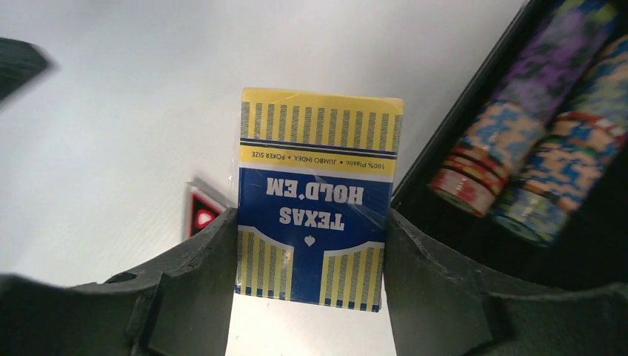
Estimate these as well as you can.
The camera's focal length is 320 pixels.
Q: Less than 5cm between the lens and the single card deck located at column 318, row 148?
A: no
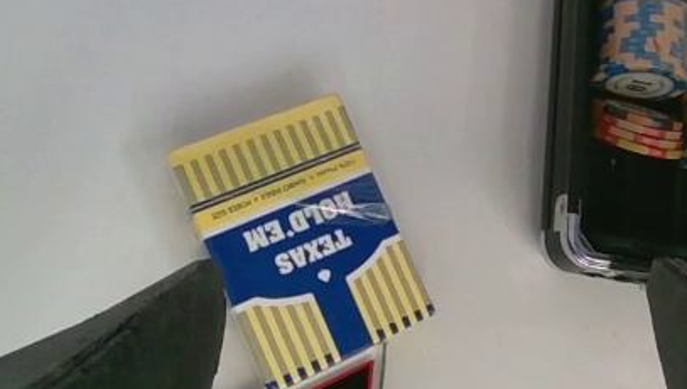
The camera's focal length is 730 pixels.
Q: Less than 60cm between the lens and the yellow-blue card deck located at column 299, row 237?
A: yes
